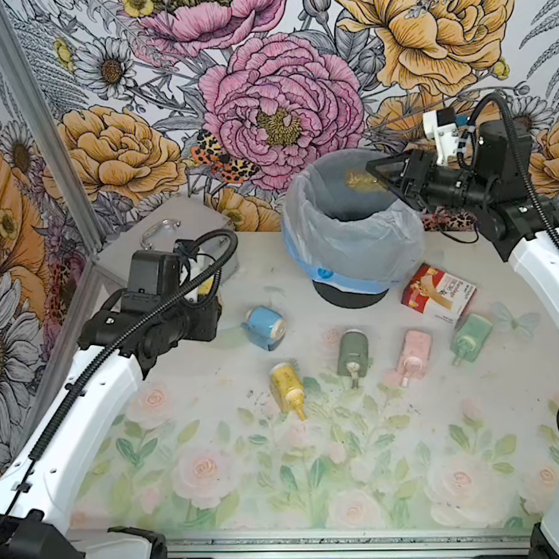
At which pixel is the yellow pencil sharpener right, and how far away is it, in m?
(288, 389), 0.882 m
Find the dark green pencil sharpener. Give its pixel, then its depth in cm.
(354, 360), 93.7 cm
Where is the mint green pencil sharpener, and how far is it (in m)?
(469, 340), 0.961 m
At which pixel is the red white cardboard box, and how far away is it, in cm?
(439, 295), 107.1 cm
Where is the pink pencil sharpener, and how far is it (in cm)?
(412, 363), 93.8 cm
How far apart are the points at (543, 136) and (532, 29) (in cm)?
24.3
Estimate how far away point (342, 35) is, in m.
0.905
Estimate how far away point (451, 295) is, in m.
1.069
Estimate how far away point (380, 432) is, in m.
0.916
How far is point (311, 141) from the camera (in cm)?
106.8
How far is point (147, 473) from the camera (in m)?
0.867
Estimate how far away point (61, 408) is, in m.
0.475
